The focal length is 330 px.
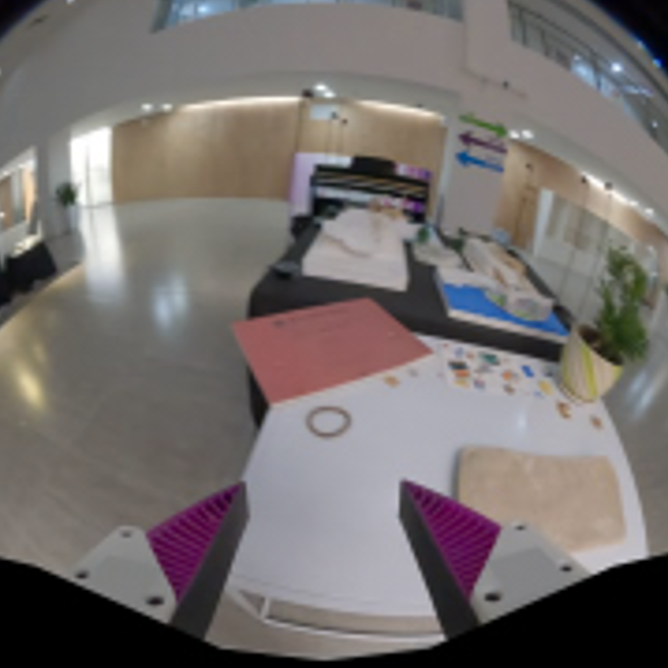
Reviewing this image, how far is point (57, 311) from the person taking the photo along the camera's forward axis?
2.07 meters

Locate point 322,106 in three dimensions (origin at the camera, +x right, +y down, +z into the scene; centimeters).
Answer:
(-15.2, -378.4, 440.5)

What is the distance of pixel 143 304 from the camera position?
2.24 m

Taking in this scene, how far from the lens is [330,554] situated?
1.107 ft

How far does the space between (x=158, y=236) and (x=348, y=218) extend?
344.5cm

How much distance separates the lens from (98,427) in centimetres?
127.1

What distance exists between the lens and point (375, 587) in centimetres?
30.2

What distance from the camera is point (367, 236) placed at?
107.8cm

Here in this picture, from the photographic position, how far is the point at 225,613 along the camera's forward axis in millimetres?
749

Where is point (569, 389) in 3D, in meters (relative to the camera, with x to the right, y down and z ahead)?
(0.573, 0.120, 0.632)

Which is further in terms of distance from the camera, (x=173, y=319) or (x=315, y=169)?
(x=315, y=169)

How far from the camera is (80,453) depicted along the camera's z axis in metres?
1.12

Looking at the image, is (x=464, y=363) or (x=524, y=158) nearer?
(x=464, y=363)

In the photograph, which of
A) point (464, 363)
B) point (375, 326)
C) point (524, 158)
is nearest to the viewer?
point (464, 363)

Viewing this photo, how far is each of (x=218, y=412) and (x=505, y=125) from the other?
3.82 m

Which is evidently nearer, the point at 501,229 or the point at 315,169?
the point at 315,169

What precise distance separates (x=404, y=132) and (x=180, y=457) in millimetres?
5377

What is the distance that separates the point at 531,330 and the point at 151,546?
1052 millimetres

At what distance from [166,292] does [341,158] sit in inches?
148.30

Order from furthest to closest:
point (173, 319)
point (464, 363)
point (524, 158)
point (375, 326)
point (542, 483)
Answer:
point (524, 158), point (173, 319), point (375, 326), point (464, 363), point (542, 483)

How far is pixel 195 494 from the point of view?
1113 mm

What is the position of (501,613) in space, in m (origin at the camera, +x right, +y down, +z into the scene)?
(0.044, 0.069, 0.049)

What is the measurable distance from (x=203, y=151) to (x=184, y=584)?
6247 mm
